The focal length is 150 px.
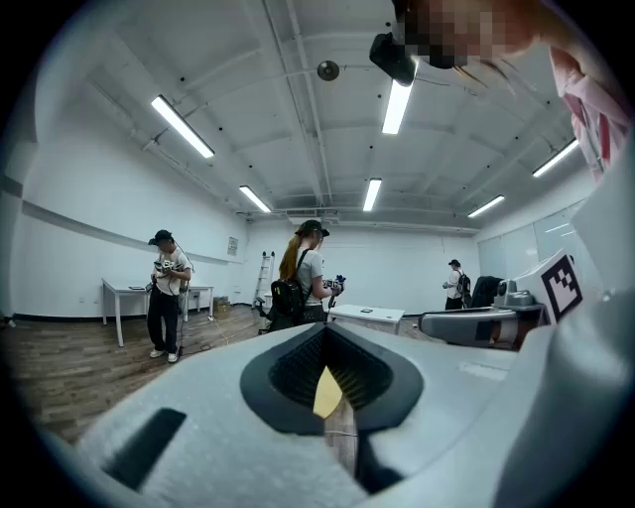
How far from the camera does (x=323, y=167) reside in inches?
109.72

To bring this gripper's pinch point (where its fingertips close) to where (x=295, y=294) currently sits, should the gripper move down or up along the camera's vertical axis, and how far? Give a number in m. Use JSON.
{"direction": "down", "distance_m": 0.213}

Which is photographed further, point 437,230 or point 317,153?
point 437,230

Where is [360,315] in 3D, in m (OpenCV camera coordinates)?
(0.452, 0.697, 1.573)

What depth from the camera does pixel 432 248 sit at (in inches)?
159.90

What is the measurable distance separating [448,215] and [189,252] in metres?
7.36

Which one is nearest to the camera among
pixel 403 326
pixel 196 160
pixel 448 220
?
pixel 196 160

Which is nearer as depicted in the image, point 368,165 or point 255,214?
point 368,165

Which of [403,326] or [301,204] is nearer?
[403,326]

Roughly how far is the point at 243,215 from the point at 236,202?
766 mm

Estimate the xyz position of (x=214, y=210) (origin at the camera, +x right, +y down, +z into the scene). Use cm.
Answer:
(-278.2, -110.9, 341.5)

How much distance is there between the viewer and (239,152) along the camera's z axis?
2.36 m

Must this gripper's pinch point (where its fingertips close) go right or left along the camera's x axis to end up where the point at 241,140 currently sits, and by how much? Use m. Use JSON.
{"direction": "left", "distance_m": 1.388}

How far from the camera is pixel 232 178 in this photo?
3.02 m

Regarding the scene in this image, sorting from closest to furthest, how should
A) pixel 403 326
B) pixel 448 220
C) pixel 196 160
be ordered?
1. pixel 196 160
2. pixel 403 326
3. pixel 448 220

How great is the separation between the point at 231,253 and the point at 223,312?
5.697 feet

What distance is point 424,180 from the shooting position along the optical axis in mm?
3012

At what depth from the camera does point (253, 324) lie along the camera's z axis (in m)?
2.87

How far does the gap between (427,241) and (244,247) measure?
594.0 cm

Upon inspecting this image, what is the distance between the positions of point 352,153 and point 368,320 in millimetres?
2869

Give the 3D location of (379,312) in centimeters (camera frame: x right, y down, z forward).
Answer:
(73.7, 73.9, 172.2)

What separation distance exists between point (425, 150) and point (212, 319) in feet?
18.15

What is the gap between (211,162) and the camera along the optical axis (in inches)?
95.41

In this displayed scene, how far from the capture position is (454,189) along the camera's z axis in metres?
3.04

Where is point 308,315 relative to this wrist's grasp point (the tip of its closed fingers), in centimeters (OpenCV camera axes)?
(-9.1, 37.4, 87.0)

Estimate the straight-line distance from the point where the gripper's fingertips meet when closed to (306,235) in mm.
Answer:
1059

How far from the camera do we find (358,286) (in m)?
4.12
